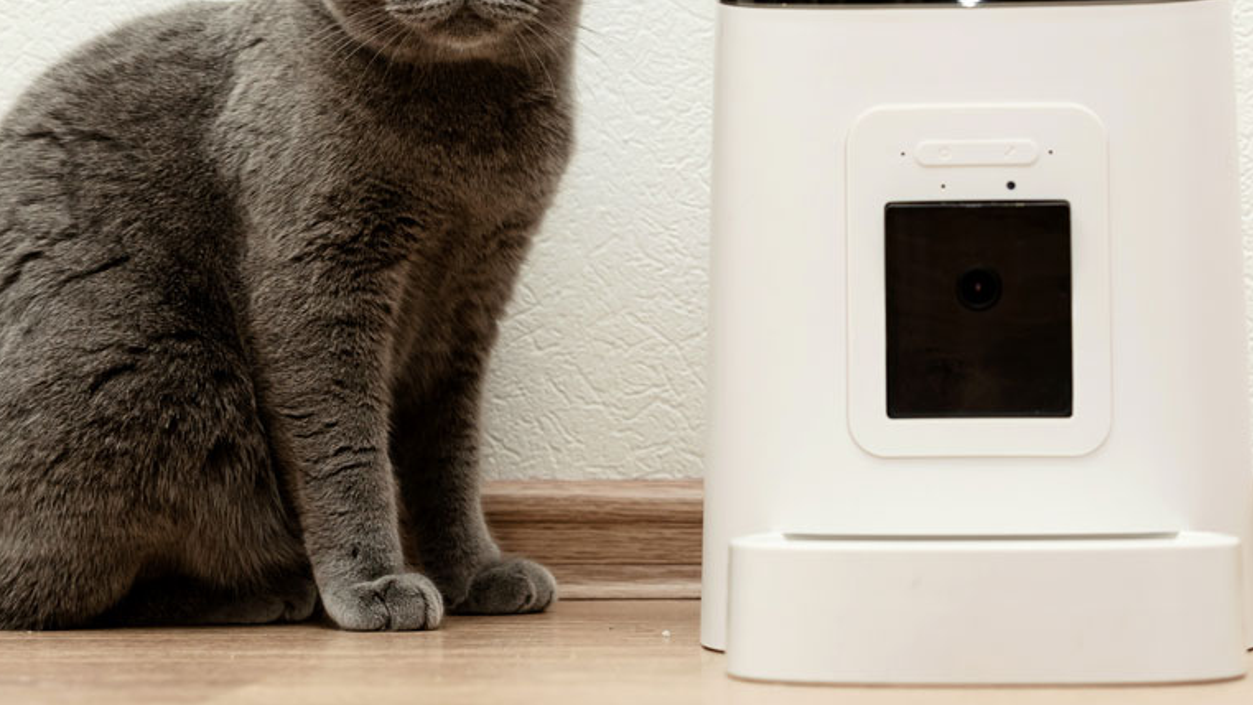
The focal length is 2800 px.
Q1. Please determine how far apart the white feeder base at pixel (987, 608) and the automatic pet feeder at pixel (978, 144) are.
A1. 161 millimetres.

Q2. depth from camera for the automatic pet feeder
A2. 982 millimetres.

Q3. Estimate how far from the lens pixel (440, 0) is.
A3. 1091 millimetres.

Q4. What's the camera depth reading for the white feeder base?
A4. 958 millimetres.

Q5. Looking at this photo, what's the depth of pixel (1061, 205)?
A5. 982 millimetres.

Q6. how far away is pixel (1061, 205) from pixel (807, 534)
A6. 146 millimetres.

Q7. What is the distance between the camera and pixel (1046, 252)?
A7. 985 millimetres.

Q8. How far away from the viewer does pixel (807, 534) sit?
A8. 985 millimetres.

